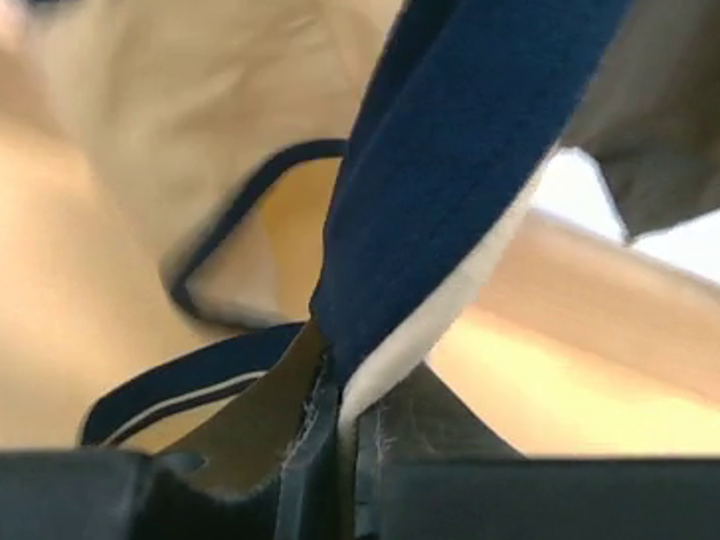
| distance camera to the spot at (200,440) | 0.08 metres |
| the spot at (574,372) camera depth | 0.28 metres |
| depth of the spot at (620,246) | 0.26 metres |
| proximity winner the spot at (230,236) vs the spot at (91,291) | the spot at (230,236) |
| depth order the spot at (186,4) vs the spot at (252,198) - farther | the spot at (252,198) |
